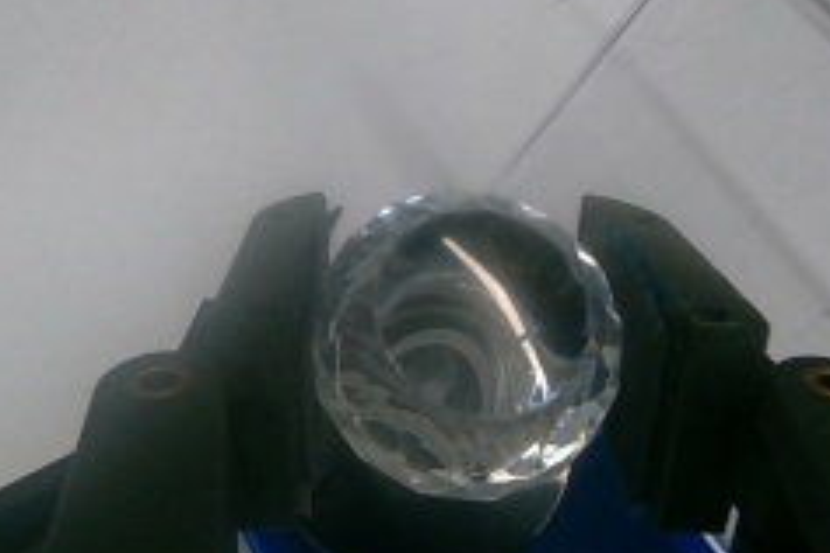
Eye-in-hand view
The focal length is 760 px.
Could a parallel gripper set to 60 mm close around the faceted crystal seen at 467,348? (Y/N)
Y.

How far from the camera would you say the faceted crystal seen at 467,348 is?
8.8 cm.

